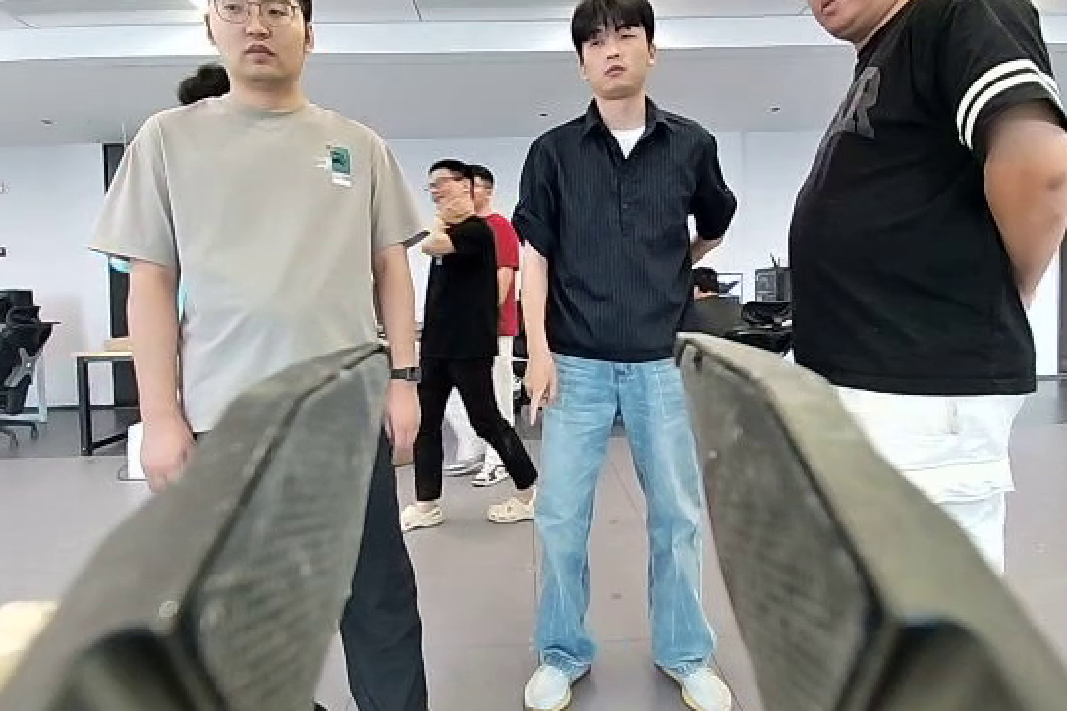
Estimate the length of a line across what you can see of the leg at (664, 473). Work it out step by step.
Physical size ≈ 69.3 cm
Edge pixels: (650, 364), (692, 673)
Size in the image = √((692 − 650)² + (673 − 364)²) = 312 px
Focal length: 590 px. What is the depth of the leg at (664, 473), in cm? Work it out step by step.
Distance from the camera = focal length × physical size ÷ size in the image = 590 × 69.3 ÷ 312 = 131.0 cm
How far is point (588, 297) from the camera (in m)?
1.294
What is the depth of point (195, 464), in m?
0.069
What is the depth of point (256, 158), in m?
0.936
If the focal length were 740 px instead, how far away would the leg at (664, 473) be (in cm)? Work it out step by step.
Distance from the camera = focal length × physical size ÷ size in the image = 740 × 69.3 ÷ 312 = 164.4 cm
